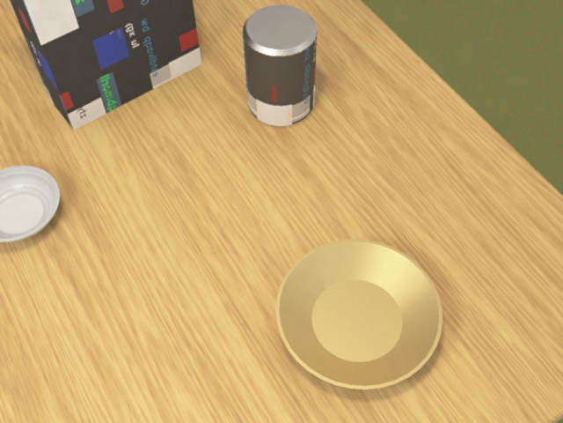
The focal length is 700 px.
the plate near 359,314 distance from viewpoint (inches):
24.9
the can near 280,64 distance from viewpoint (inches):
27.0
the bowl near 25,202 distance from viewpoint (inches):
27.9
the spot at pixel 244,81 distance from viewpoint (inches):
31.7
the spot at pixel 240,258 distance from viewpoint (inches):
26.5
